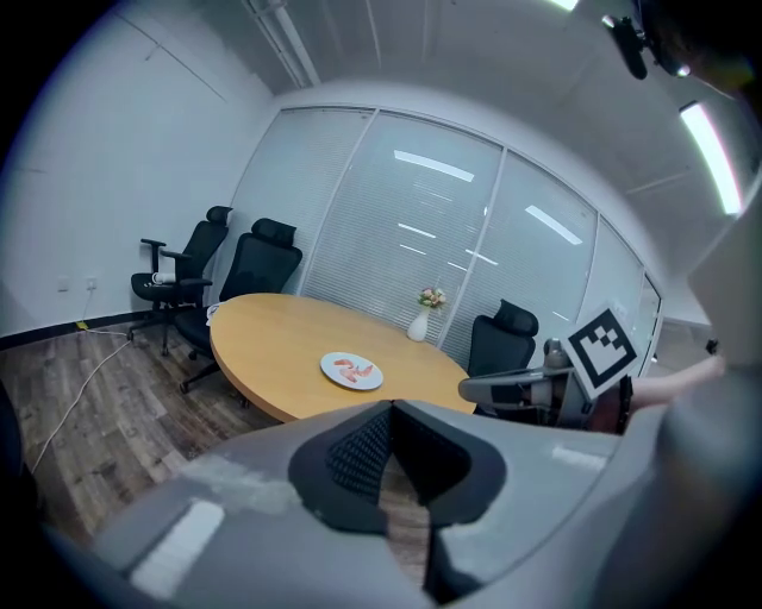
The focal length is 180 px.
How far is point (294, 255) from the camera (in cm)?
114.3
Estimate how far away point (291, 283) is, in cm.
123.3
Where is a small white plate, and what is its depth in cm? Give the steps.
Pixel: (350, 371)
Edges: (320, 362), (382, 379)
Size in pixels = sqrt((382 - 320)^2 + (379 - 362)^2) = 64 px
Actual size: about 15.0 cm
Depth = focal length * actual size / size in pixels = 180 * 15.0 / 64 = 42.2 cm
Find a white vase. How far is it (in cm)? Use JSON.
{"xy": [417, 333], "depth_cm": 92.8}
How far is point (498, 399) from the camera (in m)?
0.159
